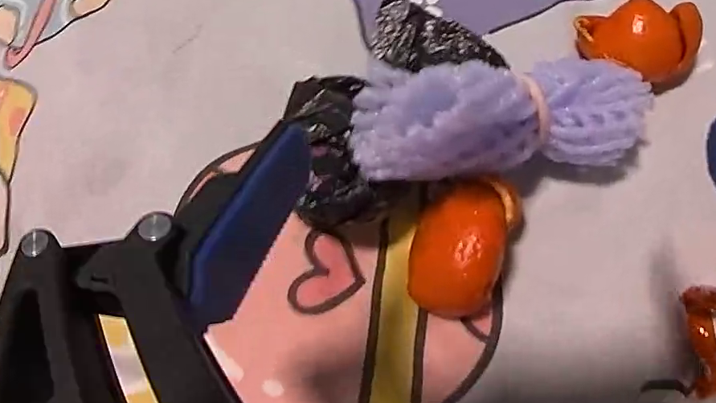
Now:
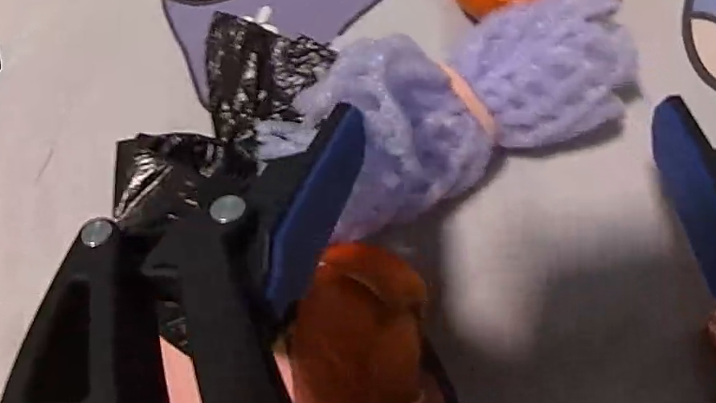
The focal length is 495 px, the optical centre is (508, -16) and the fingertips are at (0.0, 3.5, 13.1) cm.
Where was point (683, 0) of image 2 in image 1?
out of view
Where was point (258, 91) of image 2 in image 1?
[411, 51]
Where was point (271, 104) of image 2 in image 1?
[419, 64]
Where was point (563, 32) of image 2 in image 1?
[629, 91]
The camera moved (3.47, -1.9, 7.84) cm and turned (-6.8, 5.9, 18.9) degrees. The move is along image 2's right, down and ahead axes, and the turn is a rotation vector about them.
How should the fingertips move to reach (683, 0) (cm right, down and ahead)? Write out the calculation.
Match in image 1: out of view, so can't triangulate
Depth by eye ≈ 19.6 cm
Right of the camera ≈ 7.3 cm
Down from the camera ≈ 0.7 cm
From the fingertips = (right, down, depth) − fingertips = (7.3, 0.7, 19.6) − (0.0, 3.5, 13.1) = (7.3, -2.8, 6.5) cm
Between the fingers? no
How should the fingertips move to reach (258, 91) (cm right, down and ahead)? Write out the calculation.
Match in image 1: (411, 51)
Lens distortion: too large to triangulate
Depth by eye ≈ 15.7 cm
Right of the camera ≈ -8.9 cm
Down from the camera ≈ 3.8 cm
From the fingertips = (right, down, depth) − fingertips = (-8.9, 3.8, 15.7) − (0.0, 3.5, 13.1) = (-8.9, 0.3, 2.6) cm
Between the fingers? no
